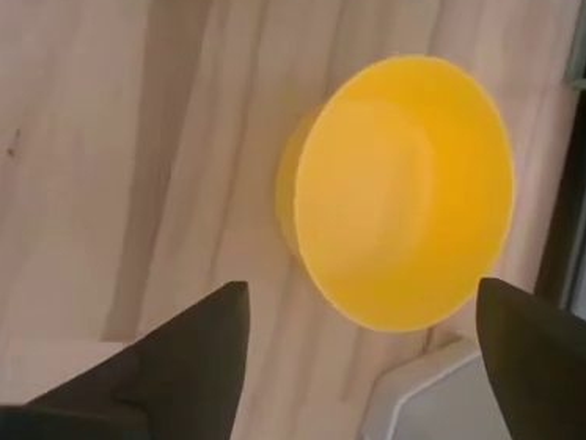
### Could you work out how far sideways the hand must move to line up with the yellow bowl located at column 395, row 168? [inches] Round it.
right by 1

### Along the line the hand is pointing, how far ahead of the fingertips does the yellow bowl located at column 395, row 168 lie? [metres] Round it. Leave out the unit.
0.16

